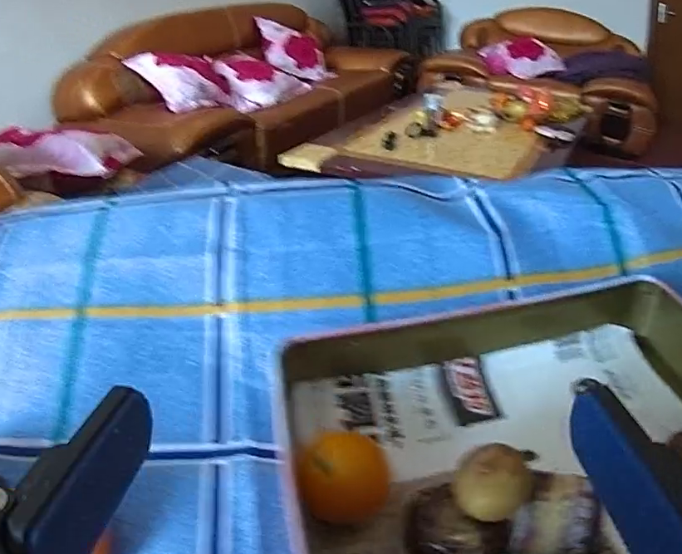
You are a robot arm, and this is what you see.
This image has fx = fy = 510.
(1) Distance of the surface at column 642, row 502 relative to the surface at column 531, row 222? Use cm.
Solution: 24.2 cm
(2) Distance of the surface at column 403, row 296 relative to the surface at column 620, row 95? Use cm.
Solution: 298.9 cm
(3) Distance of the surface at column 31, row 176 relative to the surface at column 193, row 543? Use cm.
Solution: 121.4 cm
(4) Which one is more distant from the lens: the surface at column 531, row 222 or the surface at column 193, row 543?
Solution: the surface at column 531, row 222
